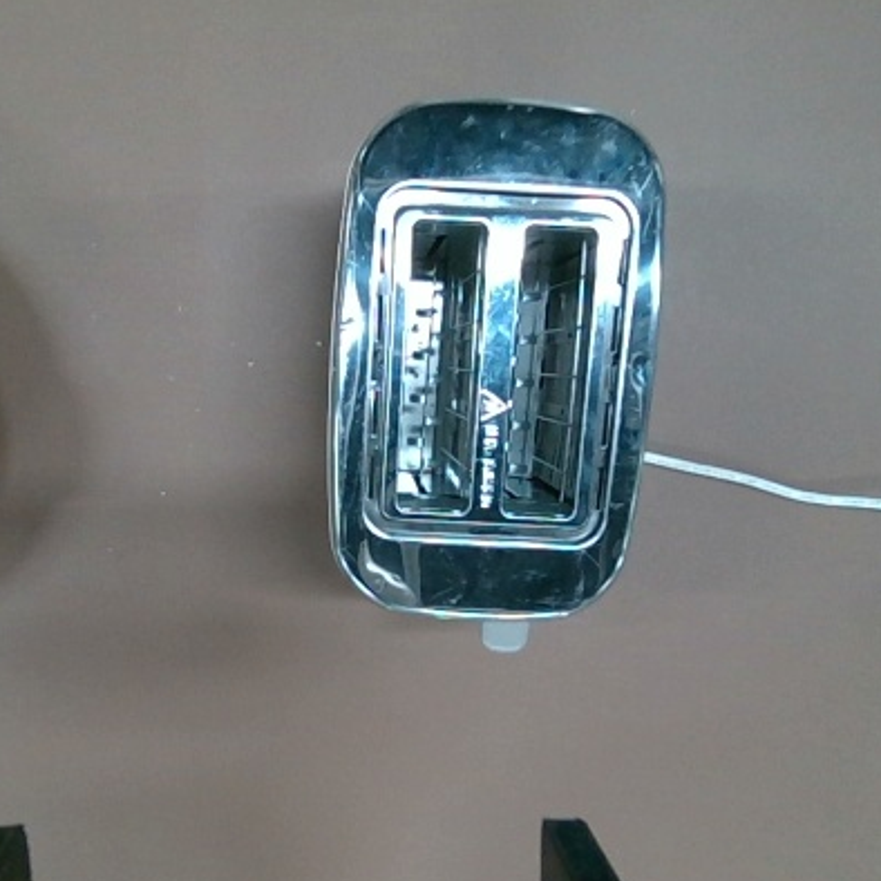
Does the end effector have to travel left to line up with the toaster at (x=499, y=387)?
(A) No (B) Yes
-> (A)
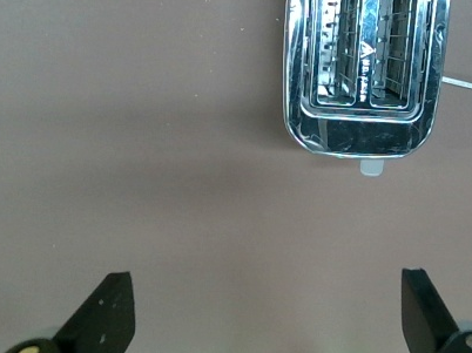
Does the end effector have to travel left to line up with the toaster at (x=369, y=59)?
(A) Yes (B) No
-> (B)
